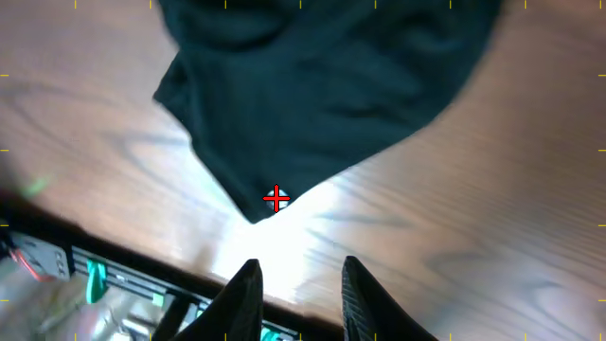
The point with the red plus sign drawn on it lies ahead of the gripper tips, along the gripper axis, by 18.0 cm.
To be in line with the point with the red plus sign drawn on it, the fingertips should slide 2.4 cm left.
